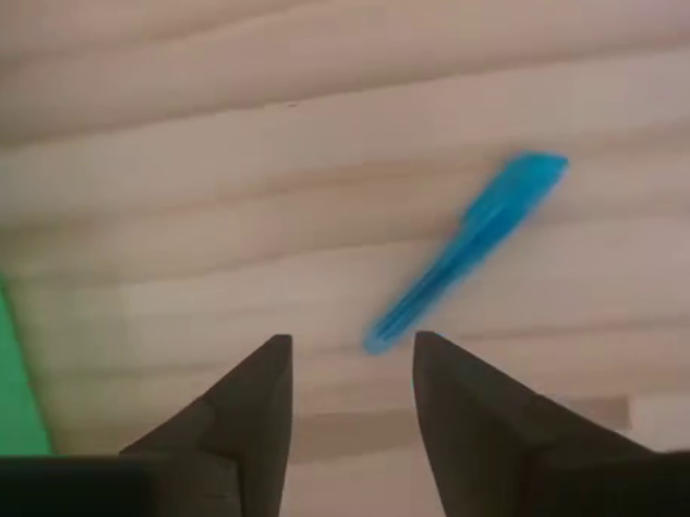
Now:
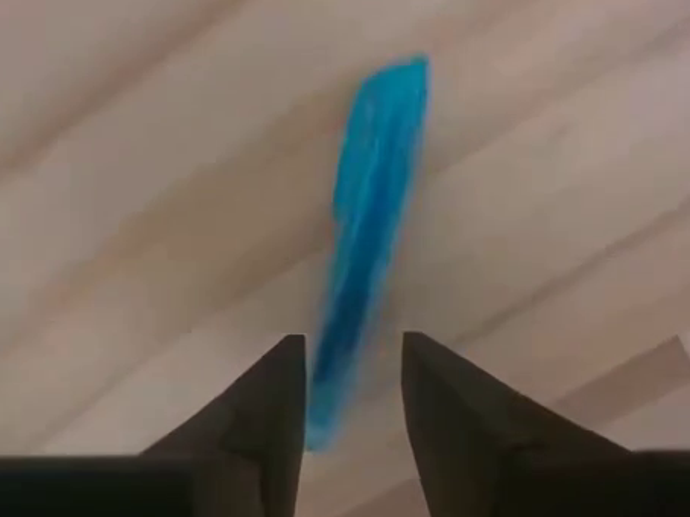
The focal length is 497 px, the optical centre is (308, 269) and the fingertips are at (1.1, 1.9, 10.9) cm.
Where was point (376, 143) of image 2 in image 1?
[510, 193]
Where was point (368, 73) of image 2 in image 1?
[525, 150]
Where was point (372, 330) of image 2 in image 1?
[449, 298]
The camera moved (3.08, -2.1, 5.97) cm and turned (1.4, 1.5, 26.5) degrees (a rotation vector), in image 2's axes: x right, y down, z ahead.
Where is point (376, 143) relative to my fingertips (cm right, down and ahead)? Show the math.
Match in image 1: (510, 193)
Lens distortion: small
Without the rotation = (510, 193) rotated by (-1.4, -1.5, -26.5) degrees = (443, 128)
Disparity in x = 443 − 376 = 67 px
Pixels from centre = 443 − 308 = 135 px
Depth = (focal length × move right − pixels from centre × move ahead) / disparity = (497 × 3.08 − 135 × 5.97) / 67 = (1530.76 − 805.95) / 67 = 724.81 / 67 = 10.8 cm
Right of the camera = (x − centre x) × depth / focal length = (376 − 308) × 10.8 / 497 = 1.5 cm
Down from the camera = (y − centre y) × depth / focal length = (143 − 269) × 10.8 / 497 = -2.7 cm
Offset = (right, down, depth) − fingertips = (1.5, -2.7, 10.8) − (1.1, 1.9, 10.9) = (0.4, -4.6, -0.1) cm
Between the fingers? no
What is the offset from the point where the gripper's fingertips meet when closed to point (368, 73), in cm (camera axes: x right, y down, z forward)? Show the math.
Match in image 1: (525, 150)
Lens distortion: small
Without the rotation = (525, 150) rotated by (-1.4, -1.5, -26.5) degrees = (437, 84)
Disparity in x = 437 − 368 = 69 px
Pixels from centre = 437 − 308 = 129 px
Depth = (focal length × move right − pixels from centre × move ahead) / disparity = (497 × 3.08 − 129 × 5.97) / 69 = (1530.76 − 770.13) / 69 = 760.63 / 69 = 11.0 cm
Right of the camera = (x − centre x) × depth / focal length = (368 − 308) × 11.0 / 497 = 1.3 cm
Down from the camera = (y − centre y) × depth / focal length = (73 − 269) × 11.0 / 497 = -4.3 cm
Offset = (right, down, depth) − fingertips = (1.3, -4.3, 11.0) − (1.1, 1.9, 10.9) = (0.2, -6.2, 0.1) cm
Between the fingers? no
